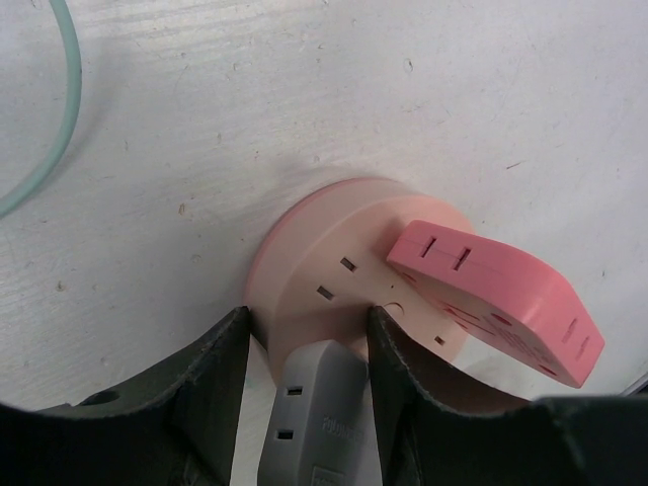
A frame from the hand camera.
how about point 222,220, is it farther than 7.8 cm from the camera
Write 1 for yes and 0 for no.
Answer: 1
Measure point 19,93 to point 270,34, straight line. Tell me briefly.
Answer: roughly 7.1 cm
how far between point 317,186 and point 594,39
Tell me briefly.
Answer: Around 15.5 cm.
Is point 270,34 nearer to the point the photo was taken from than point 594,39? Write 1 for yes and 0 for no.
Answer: 1
